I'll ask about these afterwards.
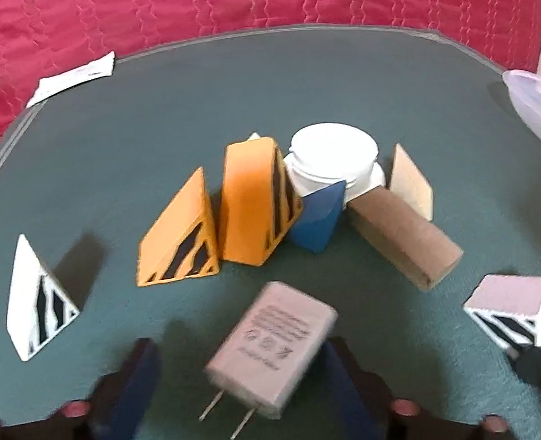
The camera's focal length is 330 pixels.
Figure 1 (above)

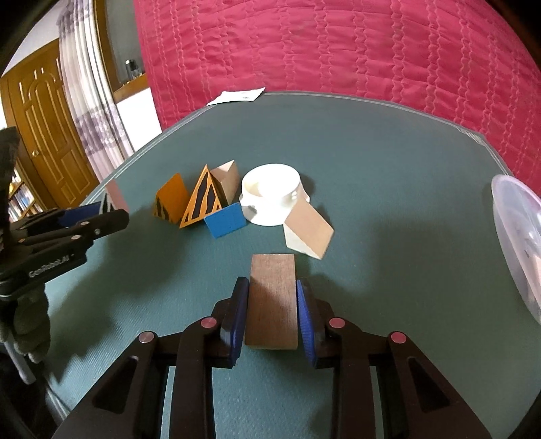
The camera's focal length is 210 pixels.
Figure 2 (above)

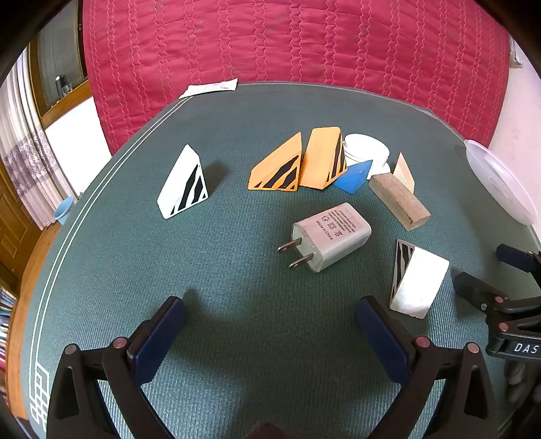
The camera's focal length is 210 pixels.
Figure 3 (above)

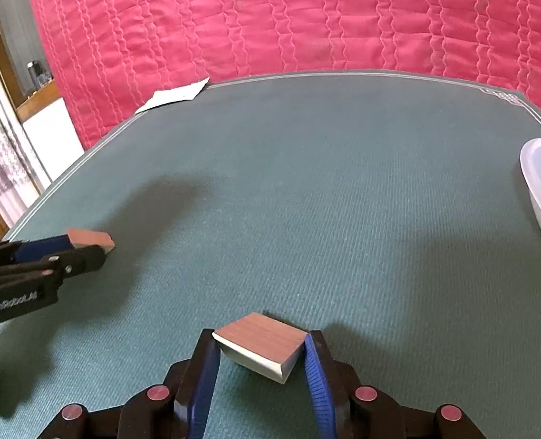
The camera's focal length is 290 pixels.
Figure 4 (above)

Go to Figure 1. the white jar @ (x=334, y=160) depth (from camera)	6.8 in
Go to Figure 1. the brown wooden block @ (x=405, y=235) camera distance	5.7 in
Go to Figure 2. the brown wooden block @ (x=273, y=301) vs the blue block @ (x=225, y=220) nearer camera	the brown wooden block
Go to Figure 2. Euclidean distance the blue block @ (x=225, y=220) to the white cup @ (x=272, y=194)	1.6 in
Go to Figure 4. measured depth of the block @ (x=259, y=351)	4.1 in
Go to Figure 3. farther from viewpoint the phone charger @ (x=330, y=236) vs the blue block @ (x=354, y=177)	the blue block
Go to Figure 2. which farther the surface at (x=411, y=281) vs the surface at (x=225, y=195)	the surface at (x=225, y=195)
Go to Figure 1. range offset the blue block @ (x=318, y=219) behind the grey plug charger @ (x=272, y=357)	2.0 in
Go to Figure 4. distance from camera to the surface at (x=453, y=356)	4.0 in
